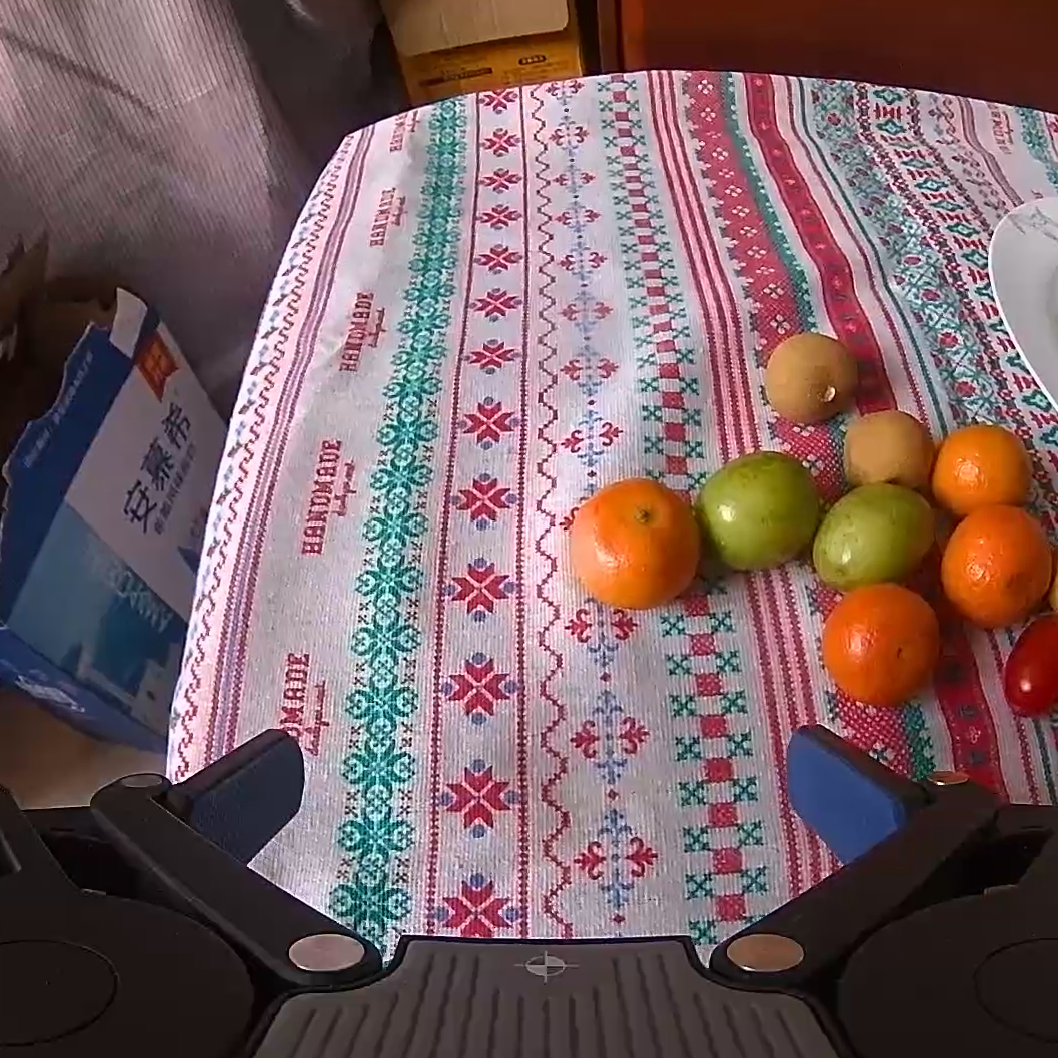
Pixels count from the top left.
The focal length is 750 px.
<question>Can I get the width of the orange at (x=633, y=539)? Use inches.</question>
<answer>About 1.3 in, judging by the image.</answer>
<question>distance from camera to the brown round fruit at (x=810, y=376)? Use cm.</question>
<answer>Maybe 20.9 cm.</answer>
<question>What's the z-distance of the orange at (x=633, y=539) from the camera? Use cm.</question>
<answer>The orange at (x=633, y=539) sits about 18.0 cm away.</answer>
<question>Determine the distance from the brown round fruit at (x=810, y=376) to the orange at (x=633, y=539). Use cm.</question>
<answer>Just about 8.1 cm.</answer>
